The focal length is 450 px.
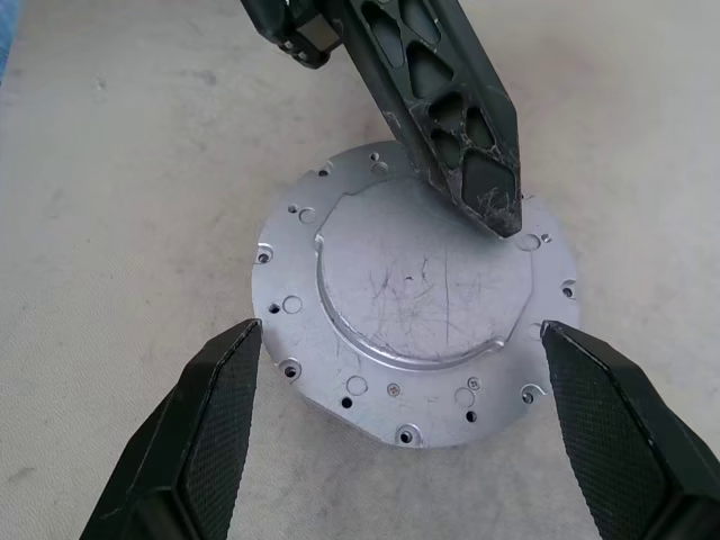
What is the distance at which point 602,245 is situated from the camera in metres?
0.162

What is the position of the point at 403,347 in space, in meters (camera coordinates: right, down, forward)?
(0.012, 0.020, 0.109)

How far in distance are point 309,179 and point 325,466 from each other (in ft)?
0.280

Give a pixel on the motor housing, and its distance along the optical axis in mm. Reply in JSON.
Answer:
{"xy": [296, 370], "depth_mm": 103}

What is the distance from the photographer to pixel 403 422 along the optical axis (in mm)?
103

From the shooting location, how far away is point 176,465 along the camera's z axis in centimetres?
6.2

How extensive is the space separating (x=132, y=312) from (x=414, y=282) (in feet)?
0.320

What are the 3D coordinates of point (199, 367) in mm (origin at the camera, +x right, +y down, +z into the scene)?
(-27, 18, 78)

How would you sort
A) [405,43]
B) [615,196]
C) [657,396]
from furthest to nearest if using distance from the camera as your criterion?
[615,196]
[405,43]
[657,396]

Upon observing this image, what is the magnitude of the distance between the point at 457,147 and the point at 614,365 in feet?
0.189

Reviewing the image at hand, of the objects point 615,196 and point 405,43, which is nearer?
point 405,43

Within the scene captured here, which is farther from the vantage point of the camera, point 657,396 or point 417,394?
point 417,394

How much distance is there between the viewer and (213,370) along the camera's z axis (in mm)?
77

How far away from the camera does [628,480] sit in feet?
0.227

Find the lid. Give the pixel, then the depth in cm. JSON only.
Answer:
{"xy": [416, 294], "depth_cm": 11.8}

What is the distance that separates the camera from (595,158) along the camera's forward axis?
0.180m

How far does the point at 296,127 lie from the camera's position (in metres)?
0.188

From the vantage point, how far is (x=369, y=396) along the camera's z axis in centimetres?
10.5
